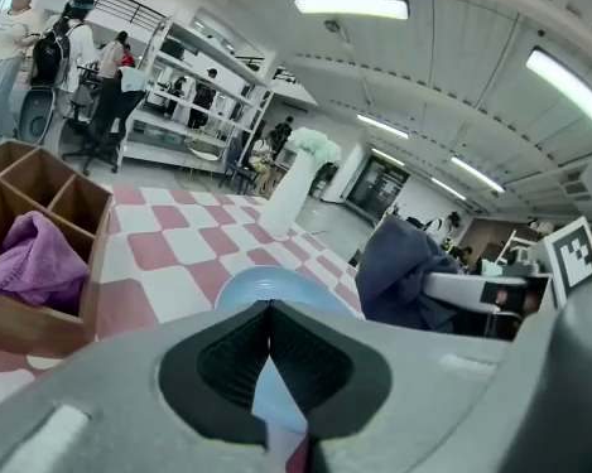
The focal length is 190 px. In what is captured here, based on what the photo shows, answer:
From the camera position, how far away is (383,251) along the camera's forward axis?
0.196 m

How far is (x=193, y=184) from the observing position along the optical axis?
7.594 feet

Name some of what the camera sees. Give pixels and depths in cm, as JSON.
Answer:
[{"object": "plate", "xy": [278, 289], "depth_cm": 32.9}]

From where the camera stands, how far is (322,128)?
4.836 m

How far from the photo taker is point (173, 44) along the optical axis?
1218mm

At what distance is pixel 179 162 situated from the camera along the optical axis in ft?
7.641

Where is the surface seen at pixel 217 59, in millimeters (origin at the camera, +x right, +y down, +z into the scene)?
(-1068, -2534, 1895)

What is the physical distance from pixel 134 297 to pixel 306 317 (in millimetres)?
213

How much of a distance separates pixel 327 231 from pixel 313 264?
10.571ft

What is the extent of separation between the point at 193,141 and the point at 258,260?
292.4 cm

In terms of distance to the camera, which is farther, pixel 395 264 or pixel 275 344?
pixel 395 264

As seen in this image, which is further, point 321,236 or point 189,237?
point 321,236

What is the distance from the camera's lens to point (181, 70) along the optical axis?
1571mm

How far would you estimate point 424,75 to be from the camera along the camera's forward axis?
1838 mm

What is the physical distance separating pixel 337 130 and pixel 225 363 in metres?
5.692

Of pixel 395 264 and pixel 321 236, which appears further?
pixel 321 236

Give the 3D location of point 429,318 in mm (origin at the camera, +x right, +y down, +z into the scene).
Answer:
(134, 84, 172)

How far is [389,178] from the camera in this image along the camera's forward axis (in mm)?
5095
